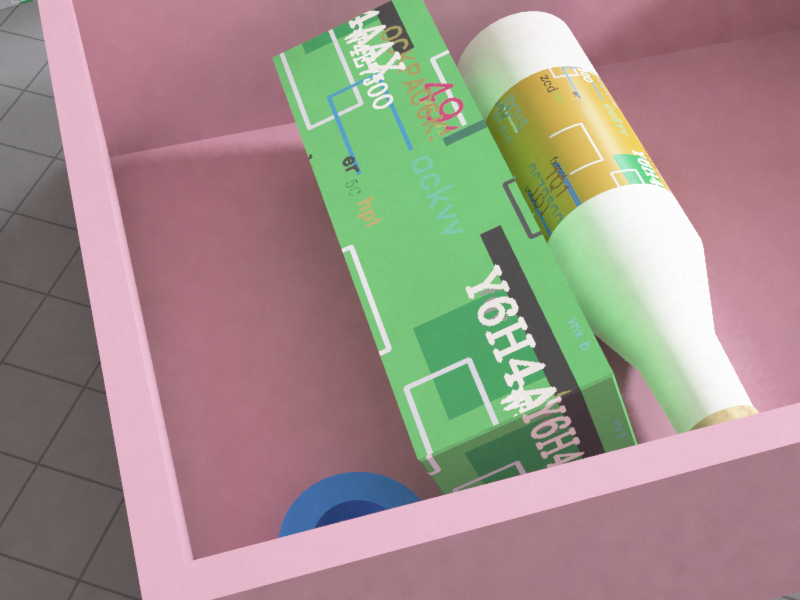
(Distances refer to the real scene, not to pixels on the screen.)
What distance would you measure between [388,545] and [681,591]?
134 millimetres

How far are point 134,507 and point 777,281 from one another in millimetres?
320

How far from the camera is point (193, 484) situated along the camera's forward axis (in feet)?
1.426

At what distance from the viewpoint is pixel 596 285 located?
44.5 centimetres

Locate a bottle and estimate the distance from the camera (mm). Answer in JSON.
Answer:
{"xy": [604, 213], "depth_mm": 450}

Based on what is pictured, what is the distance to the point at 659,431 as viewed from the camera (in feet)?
1.492

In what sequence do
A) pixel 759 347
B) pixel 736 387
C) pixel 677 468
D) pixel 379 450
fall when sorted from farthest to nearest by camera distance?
pixel 759 347, pixel 379 450, pixel 736 387, pixel 677 468

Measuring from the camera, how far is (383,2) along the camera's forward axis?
522 millimetres

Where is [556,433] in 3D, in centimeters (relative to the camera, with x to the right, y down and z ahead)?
(5.1, 4.4, 37.5)

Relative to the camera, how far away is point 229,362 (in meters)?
0.471

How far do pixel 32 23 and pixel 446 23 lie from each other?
0.228 metres

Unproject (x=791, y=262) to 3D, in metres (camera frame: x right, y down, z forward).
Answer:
(0.175, -0.017, 0.513)

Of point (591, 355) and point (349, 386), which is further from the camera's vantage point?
point (349, 386)

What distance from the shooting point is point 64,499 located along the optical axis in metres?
0.433

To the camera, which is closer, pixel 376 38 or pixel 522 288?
pixel 522 288

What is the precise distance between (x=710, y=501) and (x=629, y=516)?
27 millimetres

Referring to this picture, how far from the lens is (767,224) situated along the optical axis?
1.729 feet

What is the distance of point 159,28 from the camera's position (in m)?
0.497
